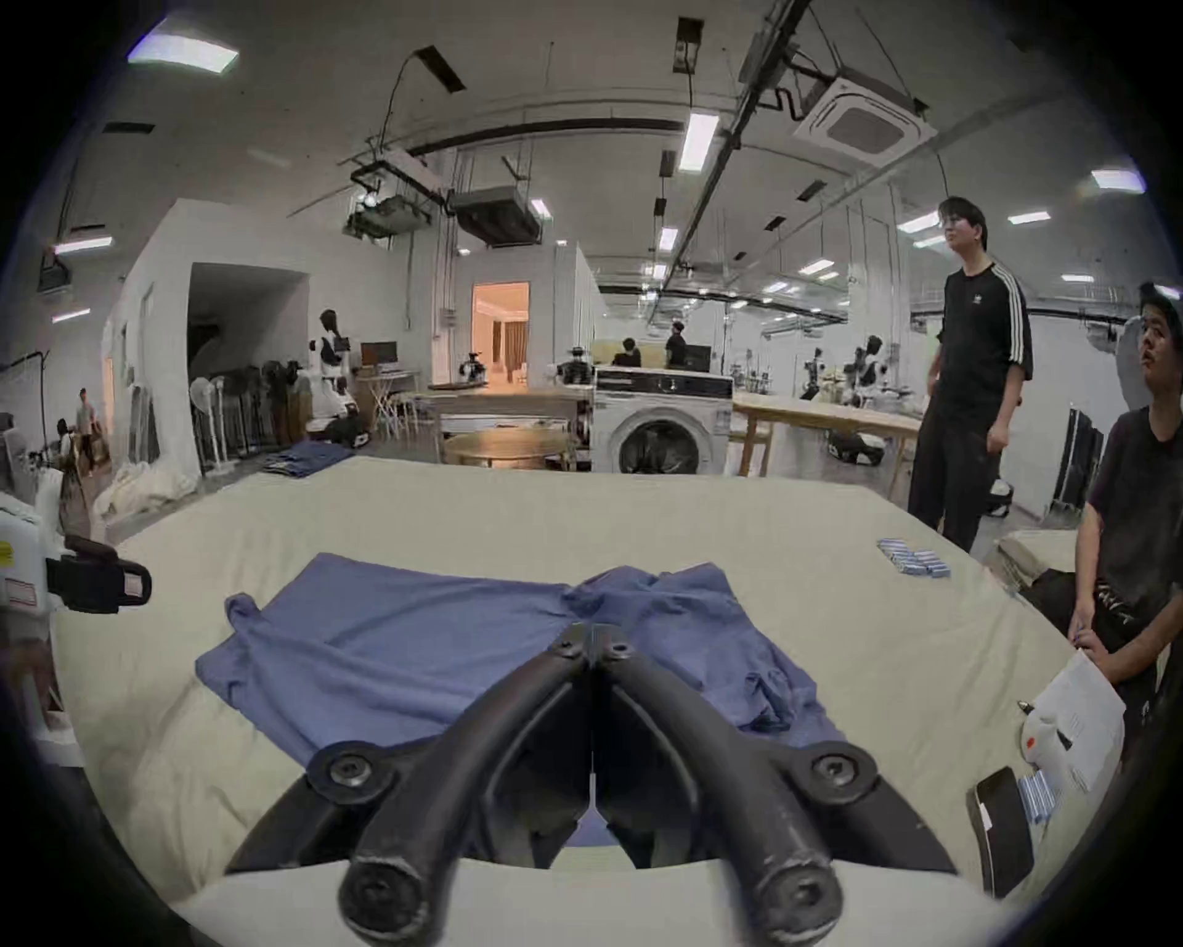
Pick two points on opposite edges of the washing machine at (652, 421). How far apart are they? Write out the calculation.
Actual span ~ 58.3 cm
Edges: (592, 418), (730, 425)
Apparent span = sqrt((730 - 592)**2 + (425 - 418)**2) = 138 px
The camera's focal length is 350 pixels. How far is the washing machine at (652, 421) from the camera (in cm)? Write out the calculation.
Depth = focal length * actual span / apparent span = 350 * 58.3 / 138 = 147.9 cm
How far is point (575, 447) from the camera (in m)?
1.79
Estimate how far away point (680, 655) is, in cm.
30.5
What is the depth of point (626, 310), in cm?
781.5
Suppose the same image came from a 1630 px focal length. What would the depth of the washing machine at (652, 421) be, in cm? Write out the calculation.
Depth = focal length * actual span / apparent span = 1630 * 58.3 / 138 = 688.6 cm
